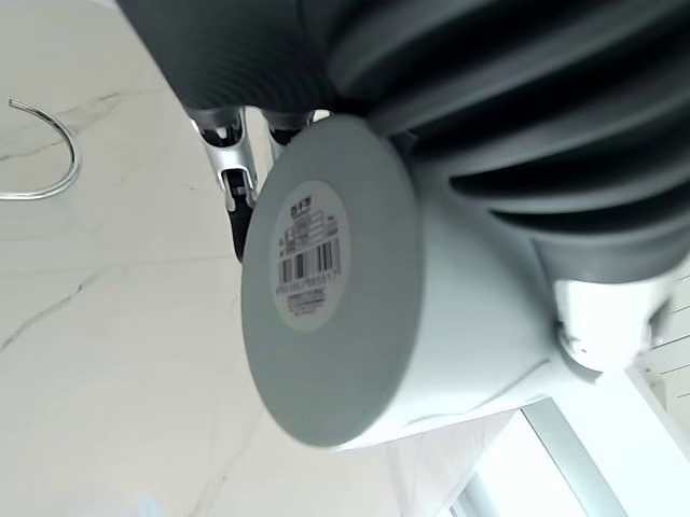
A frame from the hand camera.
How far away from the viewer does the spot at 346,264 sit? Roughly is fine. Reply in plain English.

The camera is separated from the spot at 346,264 by 3 in.

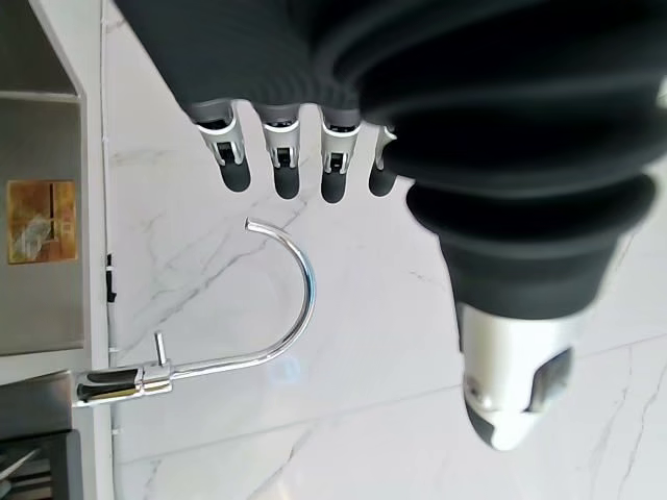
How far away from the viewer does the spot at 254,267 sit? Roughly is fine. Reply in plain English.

The camera is separated from the spot at 254,267 by 24 in.

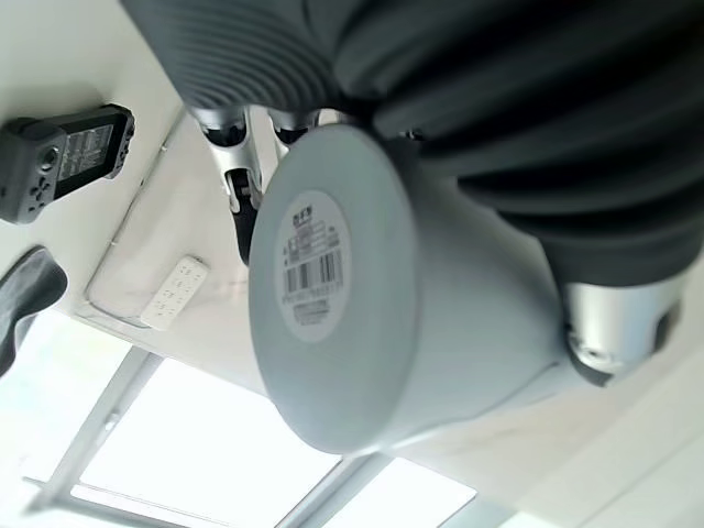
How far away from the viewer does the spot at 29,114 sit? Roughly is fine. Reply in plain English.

The camera is separated from the spot at 29,114 by 11 in.

